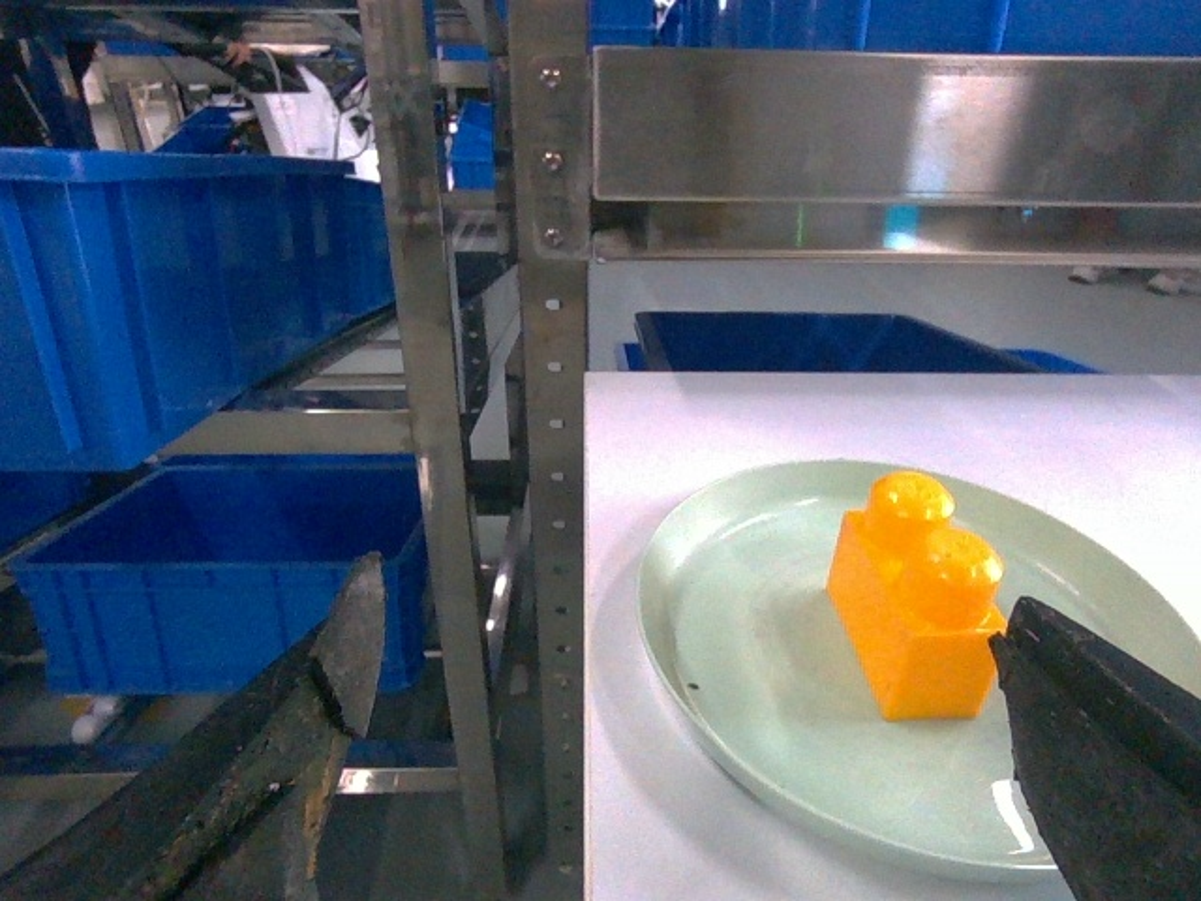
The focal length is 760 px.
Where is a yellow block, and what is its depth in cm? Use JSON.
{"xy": [916, 597], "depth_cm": 21.9}
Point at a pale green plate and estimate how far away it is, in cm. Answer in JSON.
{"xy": [723, 657], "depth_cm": 25.7}
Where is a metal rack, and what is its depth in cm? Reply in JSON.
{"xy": [436, 413], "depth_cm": 58.1}
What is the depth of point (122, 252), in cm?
40.3
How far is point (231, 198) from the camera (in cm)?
51.6
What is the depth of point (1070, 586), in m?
0.285
